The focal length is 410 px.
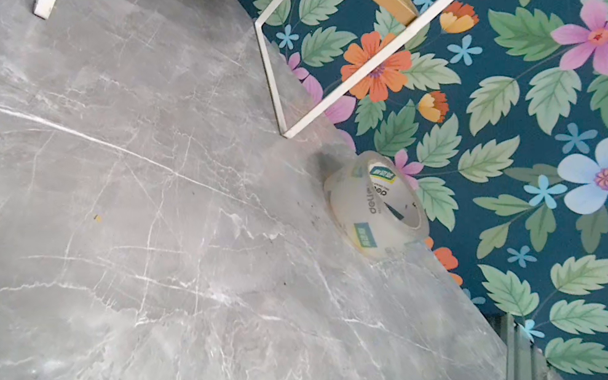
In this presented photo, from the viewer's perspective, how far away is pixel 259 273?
0.335 metres

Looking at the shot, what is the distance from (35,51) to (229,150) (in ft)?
0.619

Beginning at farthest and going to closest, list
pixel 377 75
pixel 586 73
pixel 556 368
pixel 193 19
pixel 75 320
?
pixel 556 368 > pixel 377 75 > pixel 586 73 > pixel 193 19 > pixel 75 320

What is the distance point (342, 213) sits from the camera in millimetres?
466

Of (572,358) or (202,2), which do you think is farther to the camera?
(572,358)

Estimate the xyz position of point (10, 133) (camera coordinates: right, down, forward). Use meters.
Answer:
(-0.181, -0.034, 0.217)

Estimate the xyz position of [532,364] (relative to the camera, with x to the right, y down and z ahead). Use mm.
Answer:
(269, 206, 643)

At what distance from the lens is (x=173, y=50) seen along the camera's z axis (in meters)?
0.405

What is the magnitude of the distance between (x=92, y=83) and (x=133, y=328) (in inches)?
7.23

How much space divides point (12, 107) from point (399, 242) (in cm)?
38.2

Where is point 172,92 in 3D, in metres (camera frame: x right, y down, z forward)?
(-0.121, -0.085, 0.366)

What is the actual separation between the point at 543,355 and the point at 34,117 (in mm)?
702

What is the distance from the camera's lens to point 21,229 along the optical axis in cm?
19.6

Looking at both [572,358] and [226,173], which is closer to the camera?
[226,173]

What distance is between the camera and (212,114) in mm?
399

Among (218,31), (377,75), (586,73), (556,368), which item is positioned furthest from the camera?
(556,368)

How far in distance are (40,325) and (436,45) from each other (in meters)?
0.567

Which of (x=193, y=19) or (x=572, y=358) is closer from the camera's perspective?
(x=193, y=19)

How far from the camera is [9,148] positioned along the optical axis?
8.38 inches

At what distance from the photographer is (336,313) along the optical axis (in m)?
0.386

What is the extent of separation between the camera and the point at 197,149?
0.354 meters

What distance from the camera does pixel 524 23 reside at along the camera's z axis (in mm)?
574

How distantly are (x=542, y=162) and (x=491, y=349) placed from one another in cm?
21.9
